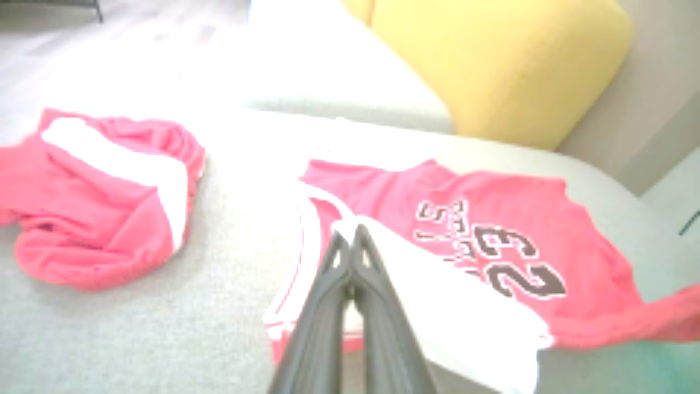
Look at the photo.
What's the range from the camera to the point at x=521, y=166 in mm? roughly 473mm
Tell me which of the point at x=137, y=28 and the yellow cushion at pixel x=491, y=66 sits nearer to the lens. the yellow cushion at pixel x=491, y=66
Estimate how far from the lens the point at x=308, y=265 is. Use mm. roughly 233mm
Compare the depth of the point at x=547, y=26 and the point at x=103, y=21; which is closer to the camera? the point at x=547, y=26
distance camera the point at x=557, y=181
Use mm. roughly 410mm
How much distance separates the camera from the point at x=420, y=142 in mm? roughly 456mm
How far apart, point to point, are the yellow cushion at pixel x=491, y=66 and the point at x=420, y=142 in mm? roughly 400mm
